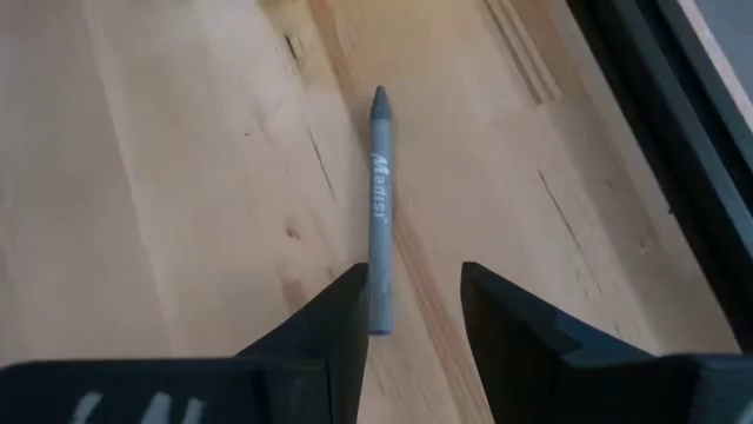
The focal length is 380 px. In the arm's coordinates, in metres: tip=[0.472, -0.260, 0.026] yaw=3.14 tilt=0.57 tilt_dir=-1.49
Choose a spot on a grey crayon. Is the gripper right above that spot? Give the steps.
Grey crayon: at (379, 205)
Where the gripper would land: (417, 280)
Gap right in the image ≈ -0.013 m
Gap up in the image ≈ 0.025 m
Image right, in the arm's axes = (cos(yaw), sin(yaw)) = (cos(3.14), sin(3.14)) = (-1.000, 0.002)
Image up, in the arm's axes = (-sin(yaw), cos(yaw)) = (-0.002, -1.000)
Move = gap right * image right + gap up * image up = -0.013 * (-1.000, 0.002) + 0.025 * (-0.002, -1.000) = (0.013, -0.025) m
Target = tip + move = (0.472, -0.260) + (0.013, -0.025) = (0.485, -0.285) m
Length of the move = sqrt(0.013^2 + (-0.025)^2) = 0.028 m
Lined up (within 0.02 m)? 0.028 >= 0.02, so no
